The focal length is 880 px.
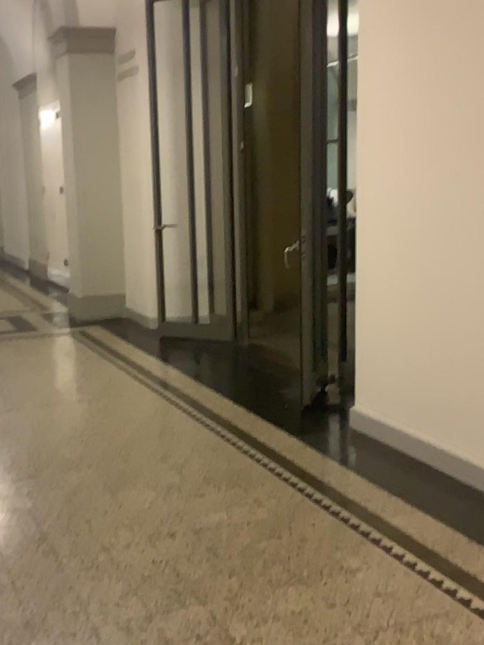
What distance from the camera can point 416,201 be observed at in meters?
4.57

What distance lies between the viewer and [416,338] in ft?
15.3

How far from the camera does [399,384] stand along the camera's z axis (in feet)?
16.0

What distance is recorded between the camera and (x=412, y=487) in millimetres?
4253

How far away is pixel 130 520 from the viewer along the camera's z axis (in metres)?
3.85

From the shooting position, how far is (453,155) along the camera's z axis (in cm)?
423

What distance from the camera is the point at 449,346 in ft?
14.4

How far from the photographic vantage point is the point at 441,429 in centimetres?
452

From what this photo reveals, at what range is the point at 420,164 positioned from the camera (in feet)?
14.8

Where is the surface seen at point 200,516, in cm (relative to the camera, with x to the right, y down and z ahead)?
(-18, 86, 390)

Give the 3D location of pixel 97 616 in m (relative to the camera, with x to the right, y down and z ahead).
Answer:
(-0.50, 1.02, 3.03)
